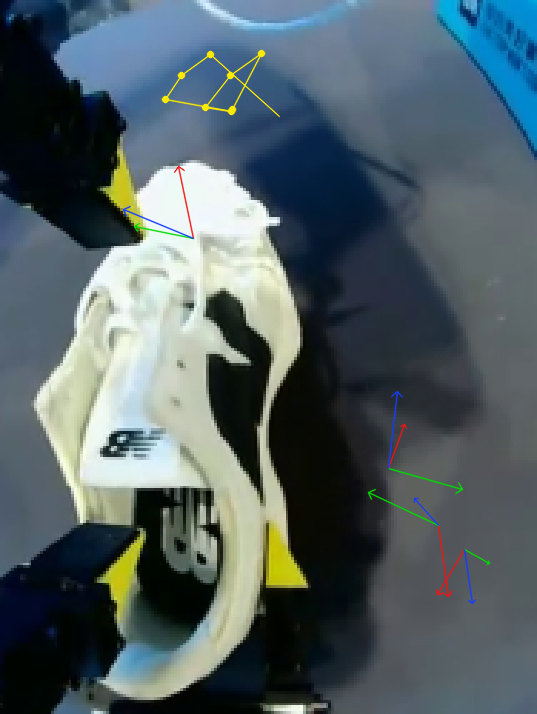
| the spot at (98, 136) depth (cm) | 7.0 |
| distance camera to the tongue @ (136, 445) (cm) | 13.1 |
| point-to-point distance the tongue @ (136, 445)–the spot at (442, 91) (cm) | 40.2 |
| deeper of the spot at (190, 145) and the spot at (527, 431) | spot at (190, 145) |
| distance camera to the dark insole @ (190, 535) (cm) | 17.4 |
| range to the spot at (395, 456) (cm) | 20.7 |
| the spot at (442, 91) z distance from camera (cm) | 28.5 |
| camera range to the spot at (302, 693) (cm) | 12.0 |
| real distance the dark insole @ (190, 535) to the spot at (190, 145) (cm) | 31.1 |
